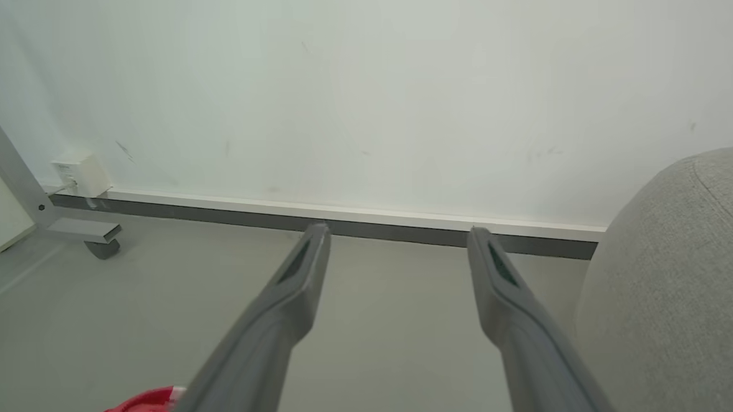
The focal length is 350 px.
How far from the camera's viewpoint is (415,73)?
516 mm

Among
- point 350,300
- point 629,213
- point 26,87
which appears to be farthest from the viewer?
point 26,87

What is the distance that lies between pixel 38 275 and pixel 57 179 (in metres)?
0.283

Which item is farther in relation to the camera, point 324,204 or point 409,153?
point 324,204

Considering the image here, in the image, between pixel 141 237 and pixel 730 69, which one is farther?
pixel 141 237

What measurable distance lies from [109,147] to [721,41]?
109.0 cm

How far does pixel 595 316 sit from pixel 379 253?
0.428m

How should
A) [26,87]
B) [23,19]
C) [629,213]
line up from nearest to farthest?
[629,213] → [23,19] → [26,87]

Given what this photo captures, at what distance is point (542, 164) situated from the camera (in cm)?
53.0

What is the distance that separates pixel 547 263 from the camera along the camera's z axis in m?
0.605

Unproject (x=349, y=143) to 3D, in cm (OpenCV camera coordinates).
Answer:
(-2.9, -10.9, 61.8)

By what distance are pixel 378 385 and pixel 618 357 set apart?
1.028 feet

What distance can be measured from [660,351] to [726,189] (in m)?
0.117

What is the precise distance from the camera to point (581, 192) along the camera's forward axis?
21.00 inches

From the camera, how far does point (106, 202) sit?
2.924ft

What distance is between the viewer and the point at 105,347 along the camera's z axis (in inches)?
23.07

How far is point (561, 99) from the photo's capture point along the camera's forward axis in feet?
1.536

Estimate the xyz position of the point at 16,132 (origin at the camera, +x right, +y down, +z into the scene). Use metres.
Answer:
(-0.841, -0.177, 0.887)

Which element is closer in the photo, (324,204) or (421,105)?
(421,105)

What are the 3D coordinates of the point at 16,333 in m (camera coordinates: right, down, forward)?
(-0.614, 0.224, 0.636)

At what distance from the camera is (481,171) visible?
1.865 ft

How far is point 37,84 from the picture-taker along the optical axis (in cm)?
77.1

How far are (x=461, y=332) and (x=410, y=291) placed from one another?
0.381ft
